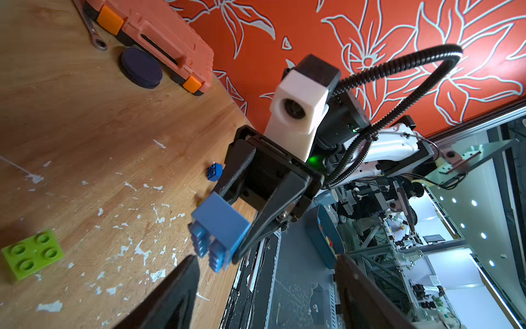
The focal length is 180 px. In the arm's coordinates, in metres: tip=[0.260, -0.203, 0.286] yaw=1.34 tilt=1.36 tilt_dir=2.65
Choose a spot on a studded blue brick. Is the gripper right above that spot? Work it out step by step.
Studded blue brick: at (218, 229)
Going straight down, the gripper lands at: (92, 313)
Gap right in the image ≈ -0.008 m (measured in the arm's xy plane; from this camera angle, the point appears right of the landing spot)
Gap up in the image ≈ 0.026 m
Image right, in the arm's axes = (cos(yaw), sin(yaw)) = (cos(1.34), sin(1.34)) = (0.229, 0.973)
Image up, in the arm's axes = (-sin(yaw), cos(yaw)) = (-0.973, 0.229)
Move = gap right * image right + gap up * image up = -0.008 * (0.229, 0.973) + 0.026 * (-0.973, 0.229) = (-0.027, -0.002) m
Goal = tip + move = (0.260, -0.203) + (-0.027, -0.002) = (0.233, -0.205) m
Distance to move = sqrt((-0.027)^2 + (-0.002)^2) = 0.027 m
Lined up (within 0.02 m)? 0.027 >= 0.02, so no
